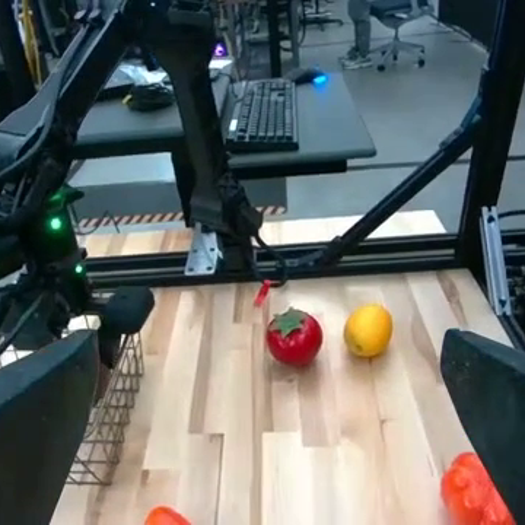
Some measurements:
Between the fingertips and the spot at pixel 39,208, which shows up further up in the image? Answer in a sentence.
The spot at pixel 39,208 is further up in the image.

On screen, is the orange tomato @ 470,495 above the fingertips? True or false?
False.

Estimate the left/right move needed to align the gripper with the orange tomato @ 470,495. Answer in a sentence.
The side offset from the fingertips to the orange tomato @ 470,495 works out to 0.194 m to the right.

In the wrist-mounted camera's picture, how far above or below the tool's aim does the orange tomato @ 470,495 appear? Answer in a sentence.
In the gripper frame, the vertical correction needed to align with the orange tomato @ 470,495 is 0.264 m down.

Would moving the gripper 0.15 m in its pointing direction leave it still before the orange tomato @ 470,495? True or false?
true

